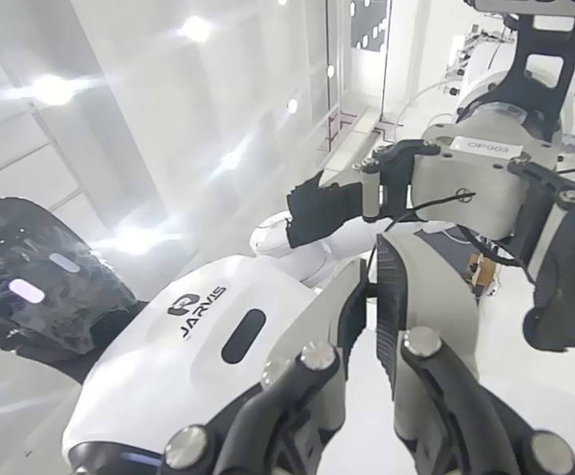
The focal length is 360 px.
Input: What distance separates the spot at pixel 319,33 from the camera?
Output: around 6932 mm
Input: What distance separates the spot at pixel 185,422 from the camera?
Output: around 358 mm
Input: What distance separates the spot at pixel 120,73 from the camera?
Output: around 4642 mm
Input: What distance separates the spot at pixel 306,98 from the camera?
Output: around 7032 mm
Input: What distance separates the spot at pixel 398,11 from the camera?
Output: around 6447 mm
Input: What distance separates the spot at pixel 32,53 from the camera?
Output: around 4257 mm
